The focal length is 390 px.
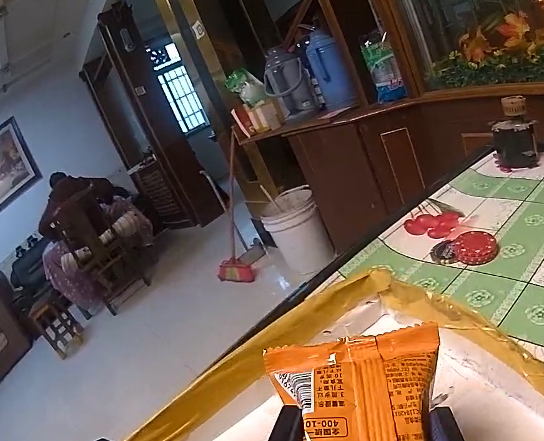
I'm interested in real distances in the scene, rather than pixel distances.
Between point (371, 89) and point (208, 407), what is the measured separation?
1.419 metres

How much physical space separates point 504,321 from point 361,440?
0.185 metres

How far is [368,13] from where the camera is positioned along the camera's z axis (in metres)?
1.395

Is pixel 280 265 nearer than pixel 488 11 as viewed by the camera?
No

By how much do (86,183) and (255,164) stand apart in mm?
1534

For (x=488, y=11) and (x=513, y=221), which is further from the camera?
(x=488, y=11)

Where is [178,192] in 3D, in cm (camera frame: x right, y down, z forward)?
(-93.5, -31.0, 379.8)

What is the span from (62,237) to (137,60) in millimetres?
1750

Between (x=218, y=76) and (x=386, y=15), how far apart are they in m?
1.056

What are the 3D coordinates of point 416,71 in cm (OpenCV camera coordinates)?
(47.6, -56.4, 125.2)

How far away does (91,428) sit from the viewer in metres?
1.712

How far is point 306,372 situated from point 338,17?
1.523 metres

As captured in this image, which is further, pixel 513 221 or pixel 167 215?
pixel 167 215

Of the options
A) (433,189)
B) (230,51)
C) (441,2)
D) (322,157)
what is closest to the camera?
(433,189)

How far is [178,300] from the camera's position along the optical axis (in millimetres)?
2515

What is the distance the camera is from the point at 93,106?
4.446 m

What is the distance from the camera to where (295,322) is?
0.256m

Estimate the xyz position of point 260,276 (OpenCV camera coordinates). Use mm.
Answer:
(-70, 323, 2228)

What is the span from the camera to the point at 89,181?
288.9cm

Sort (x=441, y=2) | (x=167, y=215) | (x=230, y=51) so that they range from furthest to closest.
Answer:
(x=167, y=215) > (x=230, y=51) > (x=441, y=2)

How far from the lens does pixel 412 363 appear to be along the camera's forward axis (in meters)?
0.113

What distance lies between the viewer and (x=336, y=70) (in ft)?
4.860

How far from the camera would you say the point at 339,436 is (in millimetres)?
94
